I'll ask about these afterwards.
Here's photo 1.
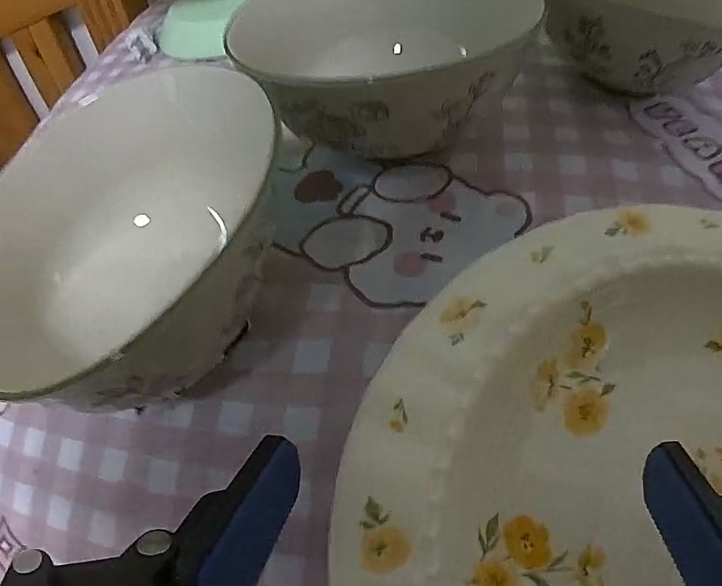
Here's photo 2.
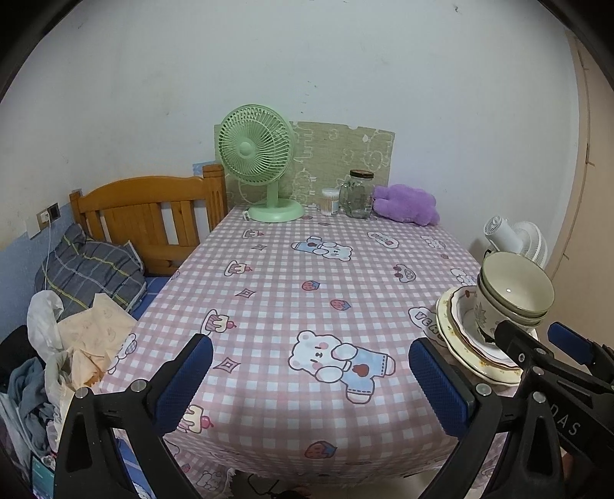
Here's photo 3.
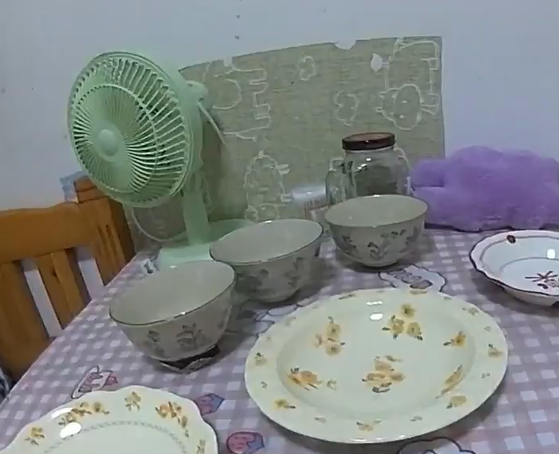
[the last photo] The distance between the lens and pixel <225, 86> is 76.6 cm.
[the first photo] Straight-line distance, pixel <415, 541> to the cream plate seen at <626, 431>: 7.4 cm.
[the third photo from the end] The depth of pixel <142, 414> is 16.9 cm.
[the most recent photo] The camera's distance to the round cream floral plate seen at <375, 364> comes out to 39.3 cm.
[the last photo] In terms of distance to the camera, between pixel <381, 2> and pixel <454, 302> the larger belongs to pixel <381, 2>.
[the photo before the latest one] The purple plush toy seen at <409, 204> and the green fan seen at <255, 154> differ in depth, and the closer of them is the green fan.
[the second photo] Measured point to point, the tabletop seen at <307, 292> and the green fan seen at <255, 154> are 35.3 cm apart.
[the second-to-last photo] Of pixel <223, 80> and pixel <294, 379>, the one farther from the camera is pixel <223, 80>.
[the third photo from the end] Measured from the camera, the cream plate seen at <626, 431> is 12.9 cm away.
